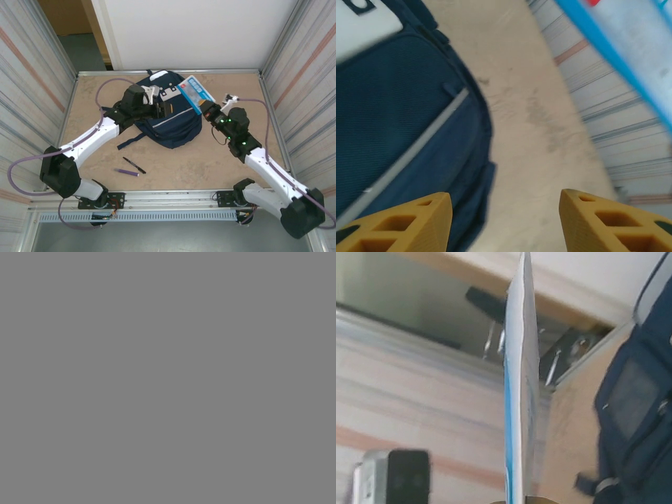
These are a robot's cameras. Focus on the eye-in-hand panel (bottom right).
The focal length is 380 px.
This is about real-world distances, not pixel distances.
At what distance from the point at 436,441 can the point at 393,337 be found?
254mm

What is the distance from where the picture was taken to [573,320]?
0.83 m

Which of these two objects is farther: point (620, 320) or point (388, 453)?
point (620, 320)

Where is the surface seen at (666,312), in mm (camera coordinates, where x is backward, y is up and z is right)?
(-411, 72, 181)

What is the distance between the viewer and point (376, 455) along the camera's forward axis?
0.816 ft

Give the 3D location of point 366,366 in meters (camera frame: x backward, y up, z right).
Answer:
(-0.823, 0.025, -0.297)

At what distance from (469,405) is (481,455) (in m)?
0.12

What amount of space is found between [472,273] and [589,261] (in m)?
0.23

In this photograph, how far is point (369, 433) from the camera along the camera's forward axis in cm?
77.4

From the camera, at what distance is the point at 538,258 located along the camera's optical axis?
2.285 ft

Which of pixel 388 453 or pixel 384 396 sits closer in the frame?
pixel 388 453

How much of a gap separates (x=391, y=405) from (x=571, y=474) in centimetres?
40.3

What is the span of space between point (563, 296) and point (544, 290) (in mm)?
42

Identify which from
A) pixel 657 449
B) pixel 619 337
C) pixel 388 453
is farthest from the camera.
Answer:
pixel 619 337

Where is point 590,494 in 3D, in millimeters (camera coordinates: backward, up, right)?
(-537, -167, 126)

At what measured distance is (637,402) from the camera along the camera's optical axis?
448 mm

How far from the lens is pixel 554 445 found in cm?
80.1

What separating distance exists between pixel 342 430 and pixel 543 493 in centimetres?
42.4

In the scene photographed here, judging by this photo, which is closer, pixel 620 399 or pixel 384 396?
pixel 620 399

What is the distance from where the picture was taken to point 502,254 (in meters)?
0.70

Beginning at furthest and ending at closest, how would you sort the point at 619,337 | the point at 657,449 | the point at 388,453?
the point at 619,337 > the point at 657,449 > the point at 388,453

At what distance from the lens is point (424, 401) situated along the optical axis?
84.1 cm

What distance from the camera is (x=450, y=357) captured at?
894 millimetres
